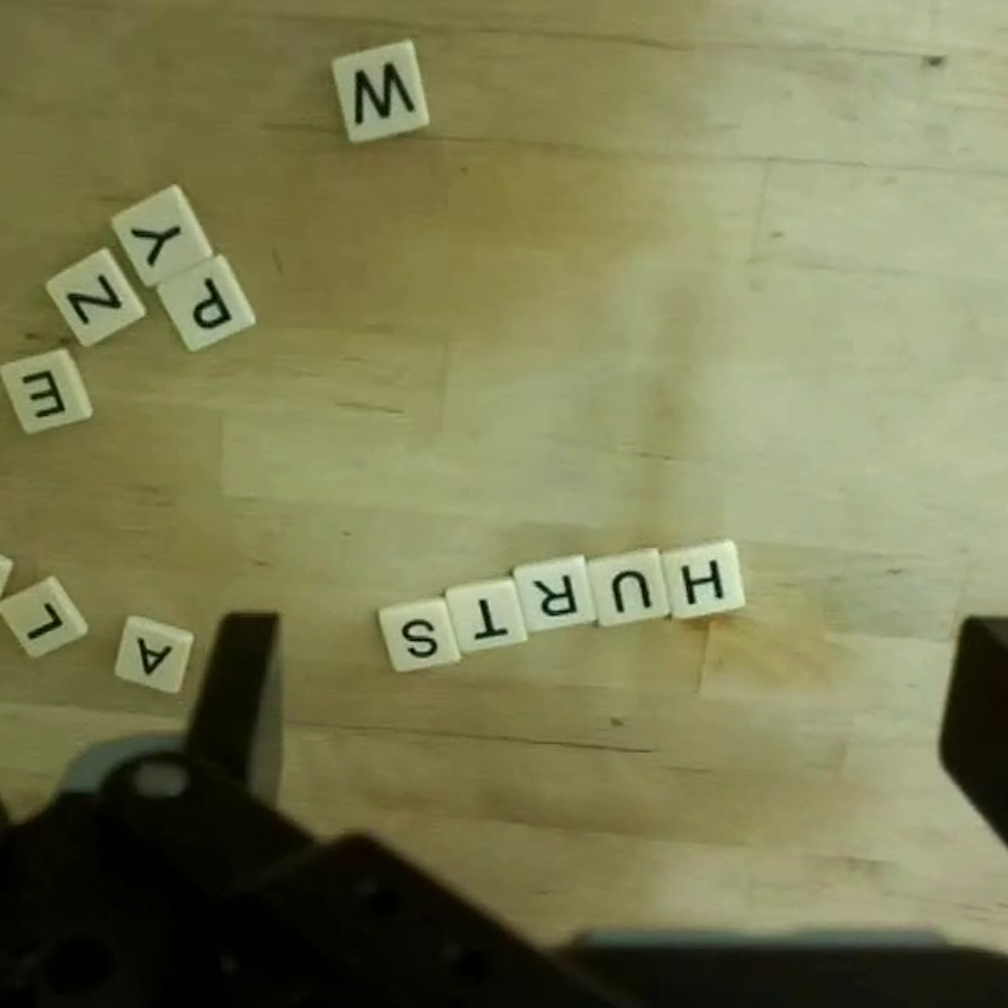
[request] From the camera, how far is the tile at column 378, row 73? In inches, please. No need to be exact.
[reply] 11
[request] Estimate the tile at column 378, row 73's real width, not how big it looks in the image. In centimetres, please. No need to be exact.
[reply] 2
